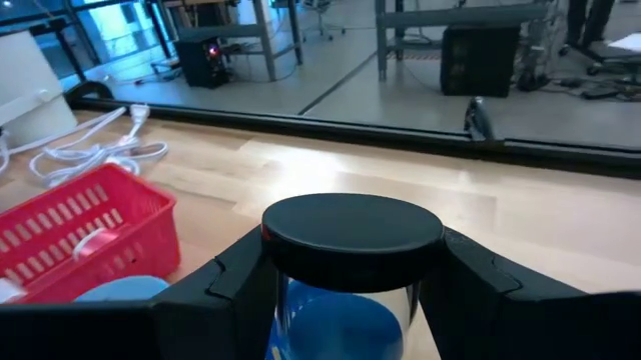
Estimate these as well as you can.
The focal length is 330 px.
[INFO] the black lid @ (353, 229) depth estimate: 0.081 m.
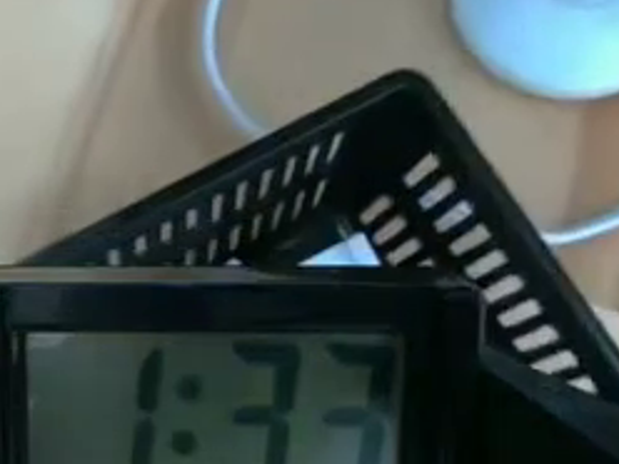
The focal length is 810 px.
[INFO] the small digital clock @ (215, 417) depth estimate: 0.093 m.
